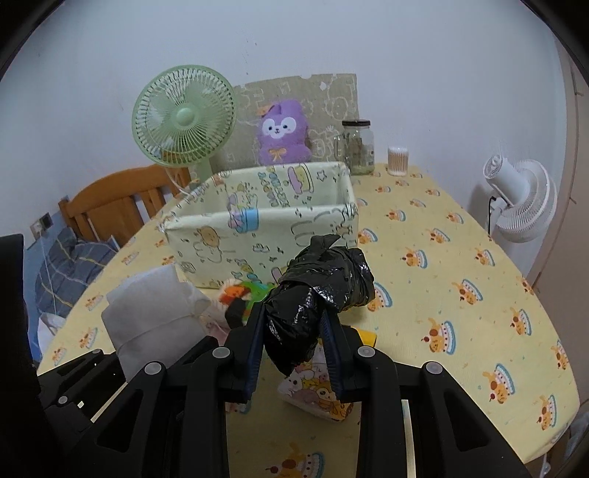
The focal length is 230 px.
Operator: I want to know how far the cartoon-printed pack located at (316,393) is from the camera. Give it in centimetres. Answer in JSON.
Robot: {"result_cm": 13.0}
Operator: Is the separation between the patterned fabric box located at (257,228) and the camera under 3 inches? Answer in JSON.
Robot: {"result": false}
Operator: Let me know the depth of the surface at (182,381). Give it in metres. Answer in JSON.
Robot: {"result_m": 0.063}
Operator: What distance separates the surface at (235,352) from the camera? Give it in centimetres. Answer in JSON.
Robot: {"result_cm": 7.8}
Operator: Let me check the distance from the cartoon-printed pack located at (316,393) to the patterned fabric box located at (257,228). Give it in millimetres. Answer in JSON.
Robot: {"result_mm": 140}
